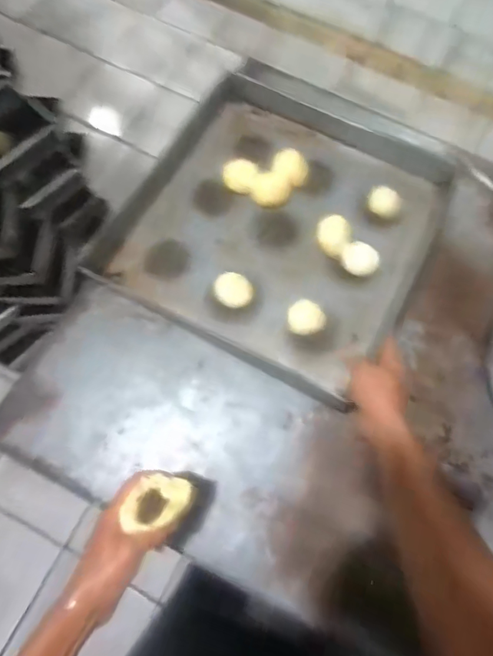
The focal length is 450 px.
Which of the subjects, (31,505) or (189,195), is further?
(31,505)

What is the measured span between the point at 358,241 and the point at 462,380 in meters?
0.27

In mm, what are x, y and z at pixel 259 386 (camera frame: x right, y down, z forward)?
(21, 88, 700)

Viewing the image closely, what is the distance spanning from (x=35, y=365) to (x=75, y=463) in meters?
0.16

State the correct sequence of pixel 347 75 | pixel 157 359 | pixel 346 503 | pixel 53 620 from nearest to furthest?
pixel 53 620 → pixel 346 503 → pixel 157 359 → pixel 347 75

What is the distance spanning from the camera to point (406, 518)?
1.513 ft

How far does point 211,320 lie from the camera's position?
2.344 feet

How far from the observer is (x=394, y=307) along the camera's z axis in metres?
0.68

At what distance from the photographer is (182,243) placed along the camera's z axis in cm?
74.0

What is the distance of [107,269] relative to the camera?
751 millimetres

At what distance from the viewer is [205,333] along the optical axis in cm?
71.4

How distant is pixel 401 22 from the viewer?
1.95 meters

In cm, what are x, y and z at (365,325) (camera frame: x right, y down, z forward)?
(18.0, -0.4, 67.6)

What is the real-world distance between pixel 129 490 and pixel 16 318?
0.78 metres

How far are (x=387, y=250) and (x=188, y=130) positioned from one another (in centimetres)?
40.3

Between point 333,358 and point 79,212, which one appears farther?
point 79,212

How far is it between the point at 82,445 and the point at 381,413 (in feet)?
1.44

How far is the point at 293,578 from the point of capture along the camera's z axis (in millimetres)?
654

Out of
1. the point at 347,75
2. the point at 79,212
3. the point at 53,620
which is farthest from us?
the point at 347,75

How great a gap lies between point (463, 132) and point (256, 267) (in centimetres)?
151.0

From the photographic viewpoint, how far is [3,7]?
2088mm

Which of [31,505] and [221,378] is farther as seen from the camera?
[31,505]

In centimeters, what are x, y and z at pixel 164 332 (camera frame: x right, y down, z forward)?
(-12.7, 0.6, 72.0)
